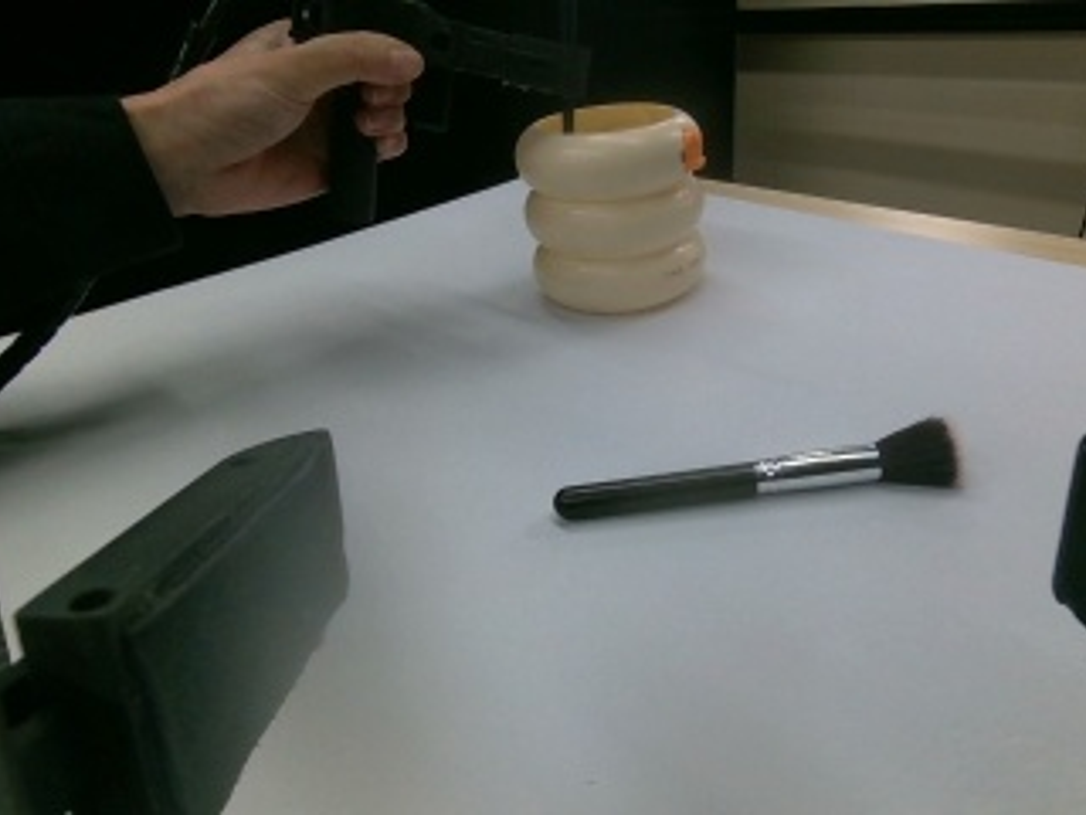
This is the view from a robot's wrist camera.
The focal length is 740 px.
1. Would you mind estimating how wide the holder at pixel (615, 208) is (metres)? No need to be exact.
0.10
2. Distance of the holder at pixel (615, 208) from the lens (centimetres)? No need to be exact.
38
